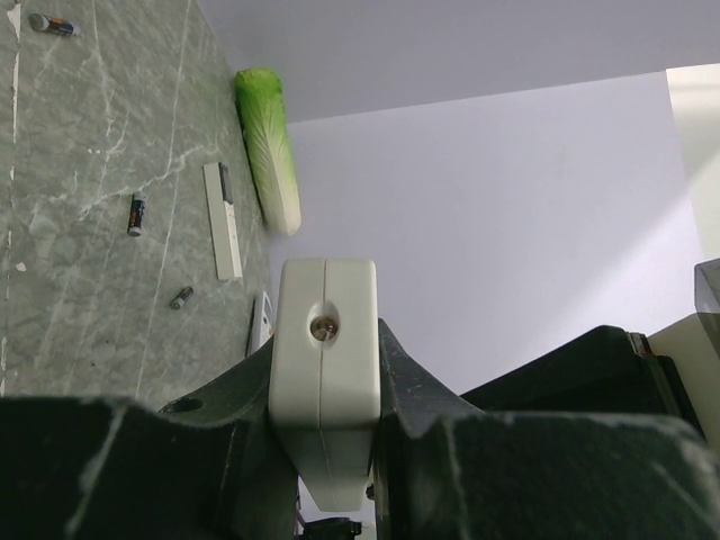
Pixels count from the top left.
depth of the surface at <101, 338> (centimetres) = 32.1
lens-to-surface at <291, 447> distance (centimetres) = 8.9
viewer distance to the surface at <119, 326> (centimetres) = 34.5
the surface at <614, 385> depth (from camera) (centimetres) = 17.0
